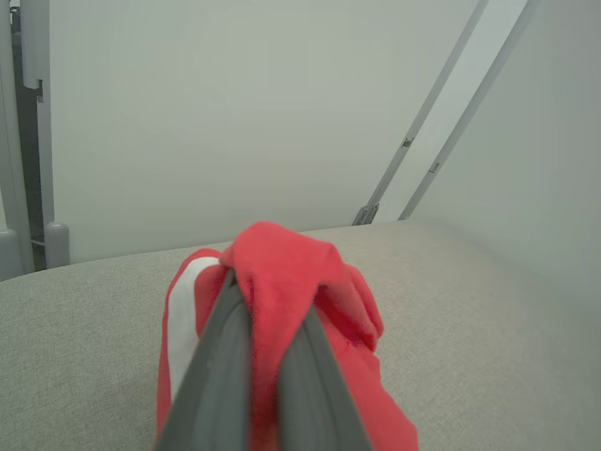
Q: Measured from the camera, is the surface at (4,259) farther than the surface at (292,80)?
A: No
Q: Tell me the distance from the camera to the surface at (131,69). (Unit: cm)
A: 45.6 centimeters
Q: How much distance lies between the surface at (4,259) and the surface at (4,191), point to point, in cm?
A: 14.0 centimeters
Q: Depth estimate for the surface at (481,431), please. (Unit: cm)
A: 33.8 centimeters
Q: Of the surface at (342,129) and the surface at (4,191), which one is farther from the camera?
A: The surface at (342,129)
Q: How far is it from the surface at (131,69) over to the surface at (342,129), in cm?
A: 59.2 centimeters
Q: What's the camera's distance to the surface at (547,116), in cm?
A: 78.3 centimeters
Q: Please compute the straight-line distance between the surface at (547,116) and the surface at (481,431). (Unit: cm)
A: 77.6 centimeters
